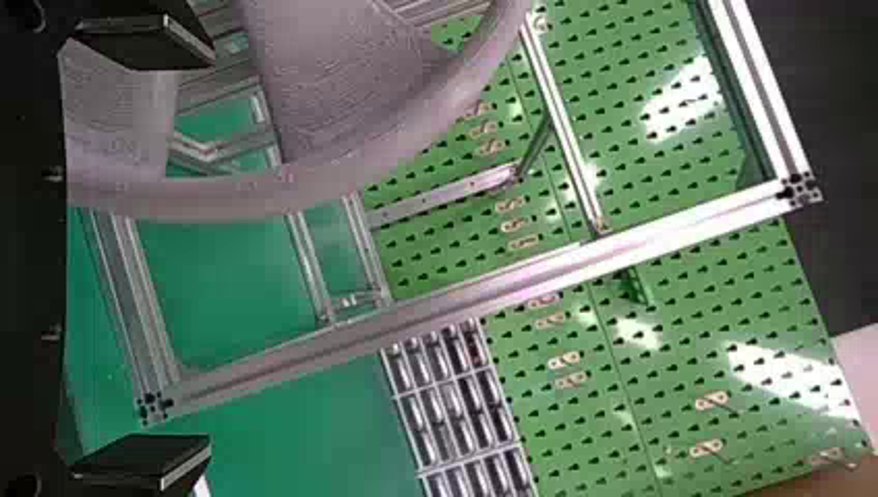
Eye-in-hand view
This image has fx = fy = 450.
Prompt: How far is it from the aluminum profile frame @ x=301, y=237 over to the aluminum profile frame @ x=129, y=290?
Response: 391mm

